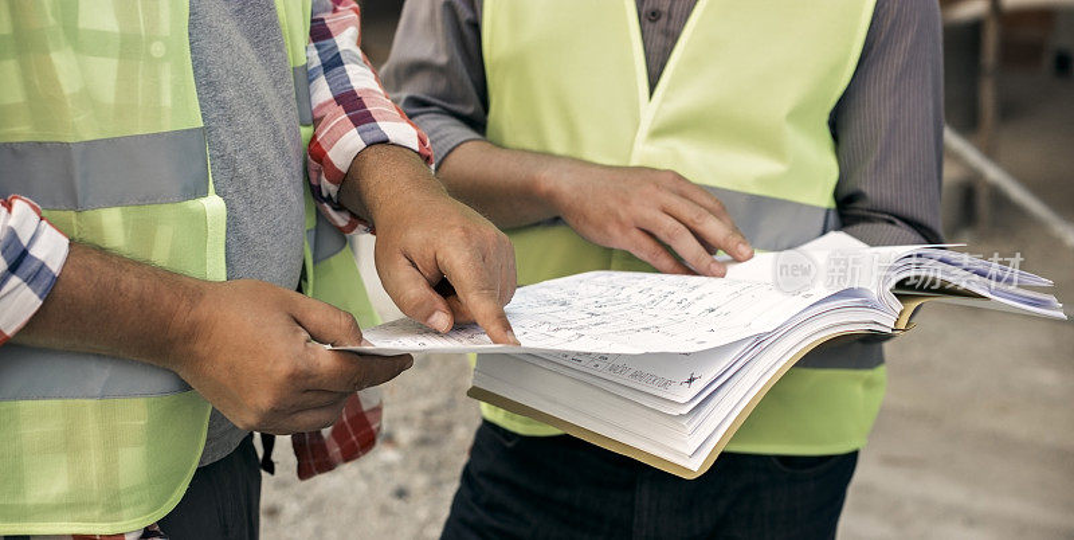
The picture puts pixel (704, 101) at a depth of 1259 mm.
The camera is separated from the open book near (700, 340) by 994 mm.
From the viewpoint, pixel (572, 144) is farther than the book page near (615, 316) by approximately 249 mm.
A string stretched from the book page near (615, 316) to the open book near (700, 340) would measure 96 mm.
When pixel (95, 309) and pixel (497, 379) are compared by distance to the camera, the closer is pixel (95, 309).
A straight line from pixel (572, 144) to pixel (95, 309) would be 508 mm long.
